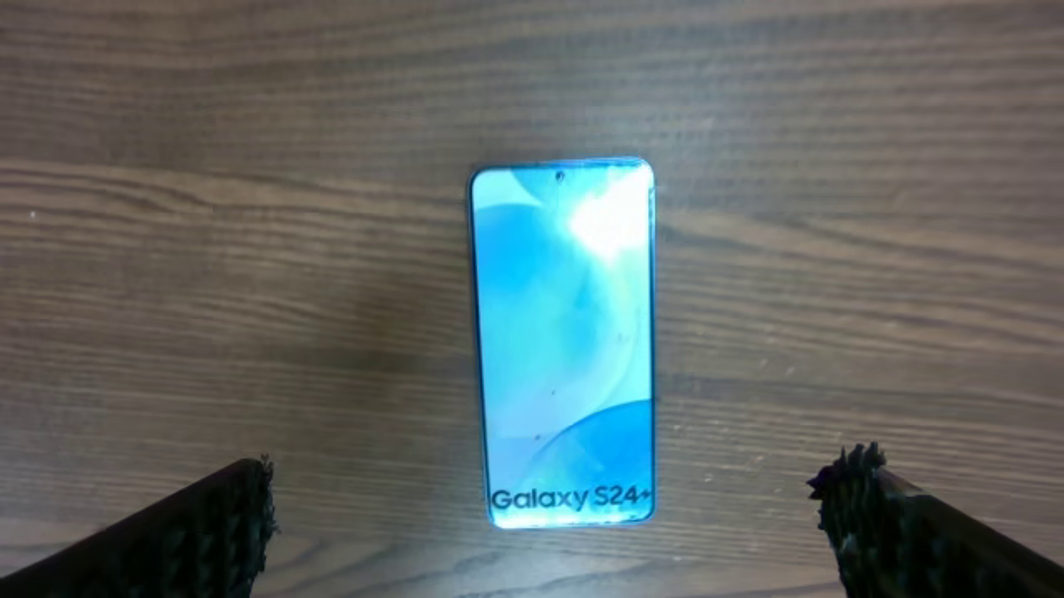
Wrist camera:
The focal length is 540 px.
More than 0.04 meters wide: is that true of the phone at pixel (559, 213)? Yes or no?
Yes.
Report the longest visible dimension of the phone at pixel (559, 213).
0.157 meters.
